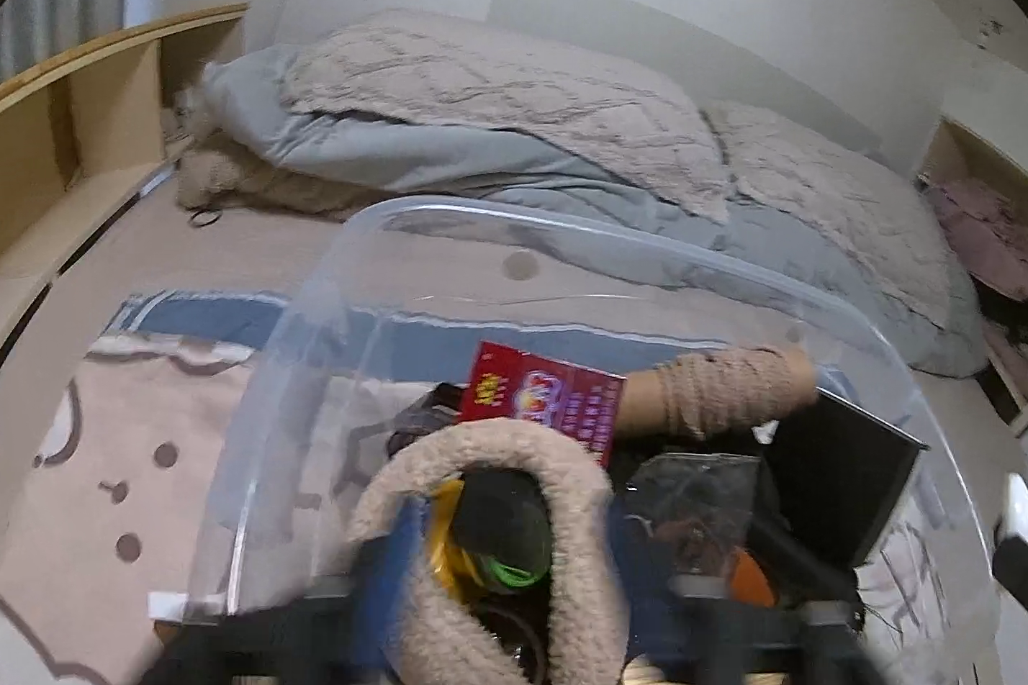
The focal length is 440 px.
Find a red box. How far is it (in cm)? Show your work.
Location: (569, 398)
Endpoints: (469, 383), (614, 422)
Apparent span = √((614 - 469)² + (422 - 383)²) = 150 px
Actual span ≈ 8.5 cm
Distance from the camera = focal length × actual span / apparent span = 440 × 8.5 / 150 = 24.9 cm
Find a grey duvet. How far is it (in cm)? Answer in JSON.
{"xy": [325, 161], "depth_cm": 47.5}
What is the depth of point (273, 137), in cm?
44.1
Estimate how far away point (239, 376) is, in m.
0.329
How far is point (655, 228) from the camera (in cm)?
57.1
